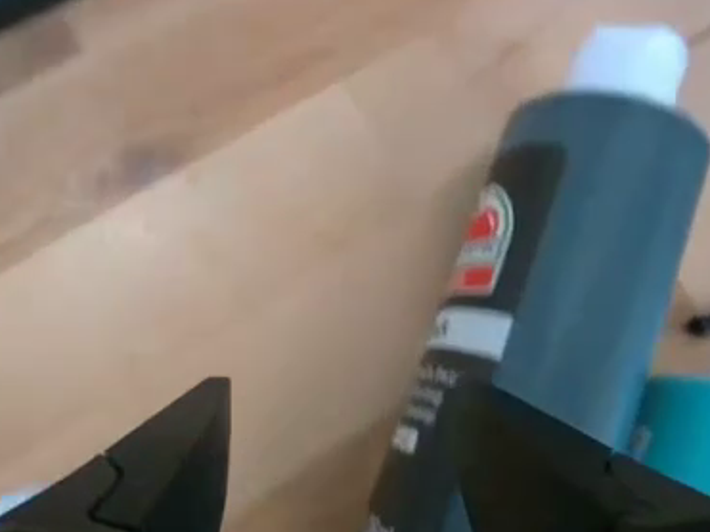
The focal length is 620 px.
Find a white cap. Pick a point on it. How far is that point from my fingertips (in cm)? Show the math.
Where the fingertips would meet: at (338, 403), depth: about 11.0 cm
White cap: at (632, 60), depth: about 15.4 cm
Ahead = object depth - fingertip depth = 15.4 - 11.0 = 4.4 cm
Right of the fingertips: about 7.8 cm
Down from the fingertips: about -7.8 cm
Straight-line distance = sqrt(ahead^2 + right^2 + down^2) = sqrt(4.4^2 + 7.8^2 + (-7.8)^2) = 11.9 cm
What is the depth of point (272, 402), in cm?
17.0
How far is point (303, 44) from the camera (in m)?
0.183
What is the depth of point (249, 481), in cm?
16.7
